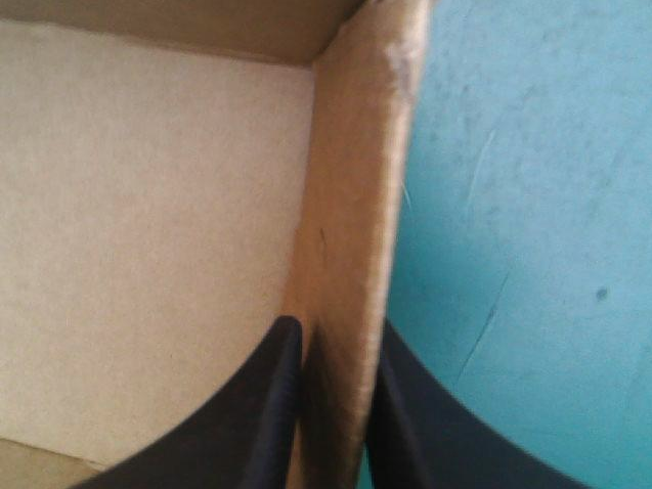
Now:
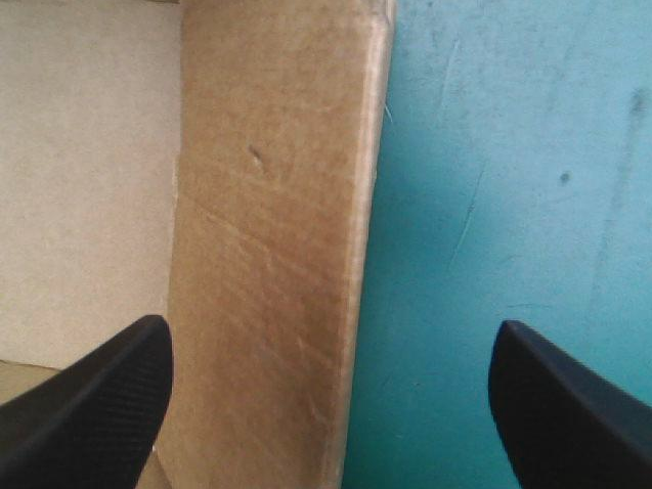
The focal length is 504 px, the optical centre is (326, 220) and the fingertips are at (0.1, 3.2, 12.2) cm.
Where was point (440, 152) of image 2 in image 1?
[462, 248]
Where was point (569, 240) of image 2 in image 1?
[600, 364]
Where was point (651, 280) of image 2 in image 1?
out of view
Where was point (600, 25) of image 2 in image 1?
out of view
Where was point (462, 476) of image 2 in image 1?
out of view
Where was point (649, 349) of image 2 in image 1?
out of view
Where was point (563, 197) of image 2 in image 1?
[598, 315]
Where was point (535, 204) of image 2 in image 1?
[565, 318]
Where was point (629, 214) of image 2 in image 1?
out of view
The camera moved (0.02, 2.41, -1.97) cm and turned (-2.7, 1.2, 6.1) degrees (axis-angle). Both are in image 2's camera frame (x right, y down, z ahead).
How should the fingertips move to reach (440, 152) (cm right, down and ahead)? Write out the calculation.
Match in image 1: (462, 248)
Lens distortion: small
Without the rotation = (462, 248) rotated by (2.7, -1.2, -6.1) degrees = (452, 210)
Shift in y = 210 - 152 = 58 px
Pixels from centre = 210 - 220 = -10 px
Depth = (focal length * move down - pixels from centre * move ahead) / shift = (504 * 2.41 - (-10) * (-1.97)) / 58 = (1214.64 - 19.7) / 58 = 1194.94 / 58 = 20.6 cm
Right of the camera = (x - centre x) * depth / focal length = (440 - 326) * 20.6 / 504 = 4.7 cm
Down from the camera = (y - centre y) * depth / focal length = (152 - 220) * 20.6 / 504 = -2.8 cm
From the fingertips = (right, down, depth) - fingertips = (4.7, -2.8, 20.6) - (0.1, 3.2, 12.2) = (4.6, -6.0, 8.4) cm
Between the fingers? no
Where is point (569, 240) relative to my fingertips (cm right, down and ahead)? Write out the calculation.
Match in image 1: (600, 364)
Lens distortion: small
Without the rotation = (600, 364) rotated by (2.7, -1.2, -6.1) degrees = (596, 309)
Shift in y = 309 - 240 = 69 px
Pixels from centre = 309 - 220 = 89 px
Depth = (focal length * move down - pixels from centre * move ahead) / shift = (504 * 2.41 - 89 * (-1.97)) / 69 = (1214.64 - (-175.33)) / 69 = 1389.97 / 69 = 20.1 cm
Right of the camera = (x - centre x) * depth / focal length = (569 - 326) * 20.1 / 504 = 9.7 cm
Down from the camera = (y - centre y) * depth / focal length = (240 - 220) * 20.1 / 504 = 0.8 cm
From the fingertips = (right, down, depth) - fingertips = (9.7, 0.8, 20.1) - (0.1, 3.2, 12.2) = (9.6, -2.4, 7.9) cm
Between the fingers? no
